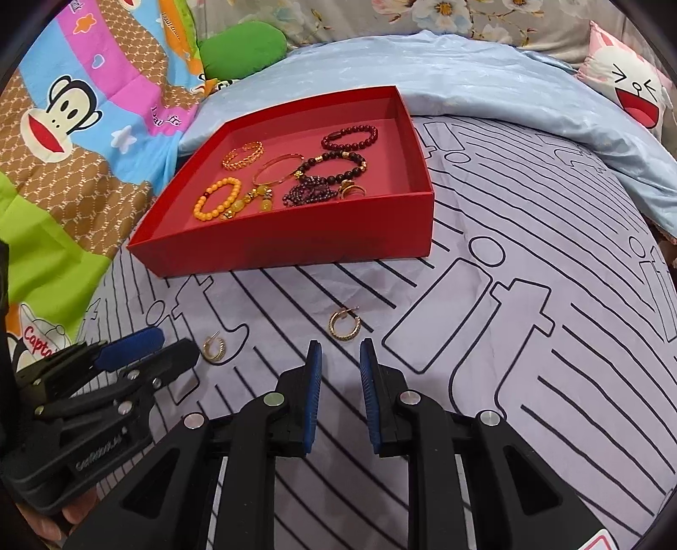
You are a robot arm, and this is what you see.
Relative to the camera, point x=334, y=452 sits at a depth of 111mm.
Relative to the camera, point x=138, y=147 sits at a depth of 342mm.
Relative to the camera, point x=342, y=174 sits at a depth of 228mm.
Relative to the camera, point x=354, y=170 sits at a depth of 217mm.
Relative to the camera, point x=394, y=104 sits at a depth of 264mm.
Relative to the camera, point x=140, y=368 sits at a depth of 95mm.
